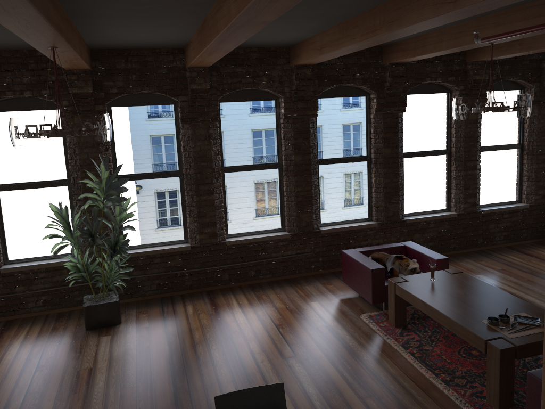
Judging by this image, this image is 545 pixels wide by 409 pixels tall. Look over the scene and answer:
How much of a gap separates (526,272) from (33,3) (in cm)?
699

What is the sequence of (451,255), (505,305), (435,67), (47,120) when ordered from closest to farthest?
1. (47,120)
2. (505,305)
3. (435,67)
4. (451,255)

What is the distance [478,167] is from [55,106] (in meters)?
6.55

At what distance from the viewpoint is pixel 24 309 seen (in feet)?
20.2

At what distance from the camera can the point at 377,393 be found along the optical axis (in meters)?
4.16

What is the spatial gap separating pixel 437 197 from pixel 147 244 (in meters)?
4.74

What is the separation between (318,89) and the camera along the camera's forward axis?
685cm

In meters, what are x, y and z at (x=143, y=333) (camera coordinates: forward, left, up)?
(5.53, 1.51, -1.77)

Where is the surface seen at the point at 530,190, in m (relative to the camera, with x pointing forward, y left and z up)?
(8.25, -4.51, -0.13)

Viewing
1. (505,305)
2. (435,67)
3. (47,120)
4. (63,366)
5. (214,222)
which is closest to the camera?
(47,120)

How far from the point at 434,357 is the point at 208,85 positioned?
13.7 feet

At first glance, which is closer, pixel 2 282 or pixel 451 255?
pixel 2 282

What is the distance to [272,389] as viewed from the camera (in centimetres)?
265

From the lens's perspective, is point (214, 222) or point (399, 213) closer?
point (214, 222)

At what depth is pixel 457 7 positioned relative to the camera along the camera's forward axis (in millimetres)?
3199

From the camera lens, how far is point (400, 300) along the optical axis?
5.30 metres

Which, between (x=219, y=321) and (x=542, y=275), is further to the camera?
(x=542, y=275)

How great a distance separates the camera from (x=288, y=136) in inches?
272

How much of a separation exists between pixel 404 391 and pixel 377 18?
3330 mm

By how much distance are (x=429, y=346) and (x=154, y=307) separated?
3.51 meters

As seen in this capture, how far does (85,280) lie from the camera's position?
595cm

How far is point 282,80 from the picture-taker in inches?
263

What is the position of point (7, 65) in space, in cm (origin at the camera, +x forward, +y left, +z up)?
(572, 322, 142)
